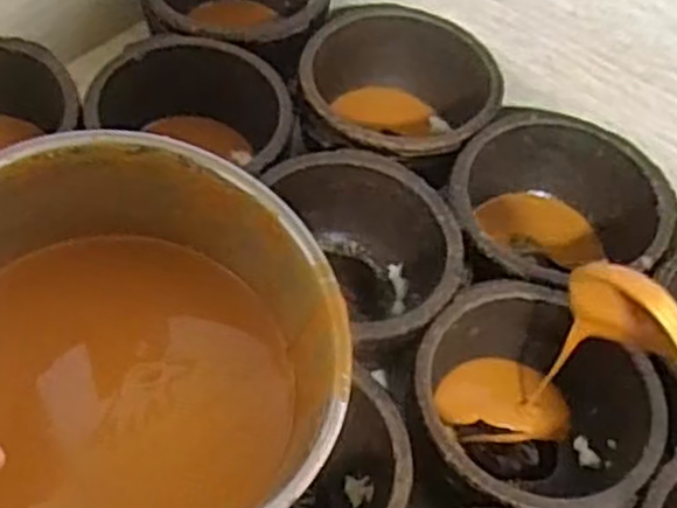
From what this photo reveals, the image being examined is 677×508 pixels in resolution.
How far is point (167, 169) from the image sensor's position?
0.405 meters

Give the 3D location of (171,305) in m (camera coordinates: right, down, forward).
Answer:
(-0.098, 0.030, 0.489)

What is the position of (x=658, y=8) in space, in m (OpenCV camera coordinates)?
(0.196, -0.150, 0.569)

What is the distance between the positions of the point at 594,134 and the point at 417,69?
149 mm

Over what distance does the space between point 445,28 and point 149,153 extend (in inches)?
13.78

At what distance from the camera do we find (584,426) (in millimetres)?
559

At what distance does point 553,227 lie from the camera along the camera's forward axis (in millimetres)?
665

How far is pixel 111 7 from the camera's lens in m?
0.718

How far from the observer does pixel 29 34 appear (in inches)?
26.30

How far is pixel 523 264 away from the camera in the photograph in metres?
0.560

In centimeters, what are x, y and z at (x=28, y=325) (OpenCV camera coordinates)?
(-16.7, 3.8, 44.7)

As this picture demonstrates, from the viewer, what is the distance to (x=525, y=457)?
561 mm

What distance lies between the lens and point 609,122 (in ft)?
2.089

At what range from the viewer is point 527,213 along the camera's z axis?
668 mm

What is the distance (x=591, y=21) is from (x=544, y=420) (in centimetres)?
26.6

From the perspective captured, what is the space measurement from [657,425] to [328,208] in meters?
0.256
